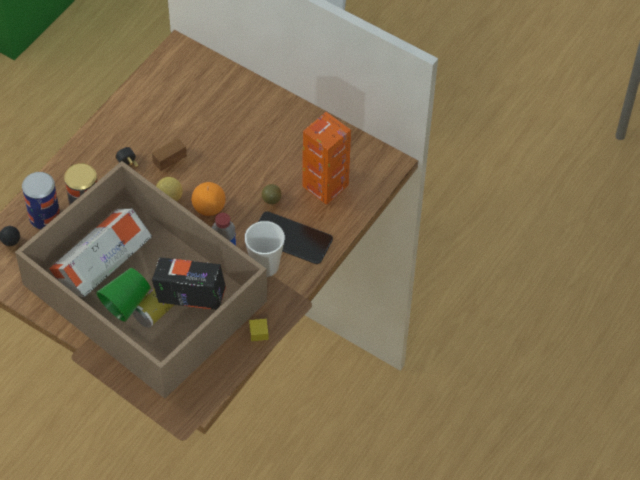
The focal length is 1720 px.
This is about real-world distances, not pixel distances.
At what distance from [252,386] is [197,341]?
1098mm

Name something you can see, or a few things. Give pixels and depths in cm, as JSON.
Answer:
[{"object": "box", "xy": [326, 157], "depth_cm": 350.4}, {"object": "ball", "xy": [9, 235], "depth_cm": 353.6}]

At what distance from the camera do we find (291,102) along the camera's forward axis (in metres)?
3.791

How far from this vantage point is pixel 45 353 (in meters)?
4.466

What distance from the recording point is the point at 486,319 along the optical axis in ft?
14.902

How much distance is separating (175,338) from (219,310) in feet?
0.489

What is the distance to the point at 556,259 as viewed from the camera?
4.651 m

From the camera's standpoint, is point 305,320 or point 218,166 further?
point 305,320

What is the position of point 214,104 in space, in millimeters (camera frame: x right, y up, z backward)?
(-232, 297, -3785)

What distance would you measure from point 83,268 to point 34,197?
186 millimetres

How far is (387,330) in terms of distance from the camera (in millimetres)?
4336

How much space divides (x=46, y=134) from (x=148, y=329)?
1.545 metres

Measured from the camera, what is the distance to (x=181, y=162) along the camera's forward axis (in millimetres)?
3695

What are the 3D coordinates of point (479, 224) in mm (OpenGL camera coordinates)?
(436, 42, -4712)

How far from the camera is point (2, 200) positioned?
15.533 feet

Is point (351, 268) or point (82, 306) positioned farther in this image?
point (351, 268)

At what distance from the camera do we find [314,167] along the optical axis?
140.51 inches

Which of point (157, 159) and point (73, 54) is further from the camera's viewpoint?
point (73, 54)
